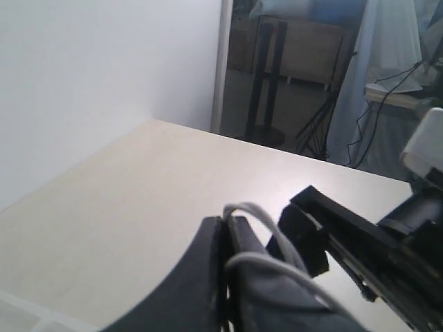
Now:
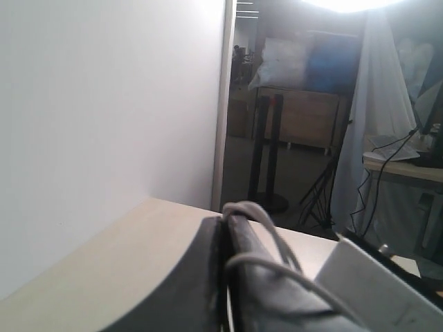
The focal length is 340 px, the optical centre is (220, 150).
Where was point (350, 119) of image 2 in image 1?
[355, 51]
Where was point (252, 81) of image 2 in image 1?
[254, 9]
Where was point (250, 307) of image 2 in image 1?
on the gripper
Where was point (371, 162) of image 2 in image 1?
[373, 94]
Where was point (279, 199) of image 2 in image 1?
[276, 133]
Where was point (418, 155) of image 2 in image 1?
[420, 88]
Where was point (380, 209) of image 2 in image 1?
[375, 142]
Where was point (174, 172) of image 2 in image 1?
[175, 96]
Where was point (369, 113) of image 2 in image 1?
[376, 44]
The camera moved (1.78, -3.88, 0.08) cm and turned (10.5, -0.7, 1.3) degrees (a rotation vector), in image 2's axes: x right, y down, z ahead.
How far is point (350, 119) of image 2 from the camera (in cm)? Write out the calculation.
In image 1: (355, 51)
Lens distortion: small
Corrected for the turn = (355, 51) rotated by (-10.5, 0.7, -1.3) degrees = (353, 113)
Disparity in y = 113 - 119 = -6 px, too small to triangulate
Estimated depth: about 220.6 cm
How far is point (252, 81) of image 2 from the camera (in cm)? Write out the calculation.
In image 1: (254, 9)
Lens distortion: small
Corrected for the turn = (254, 9) rotated by (-10.5, 0.7, -1.3) degrees = (254, 77)
Disparity in y = 77 - 81 = -4 px, too small to triangulate
Estimated depth: about 365.1 cm
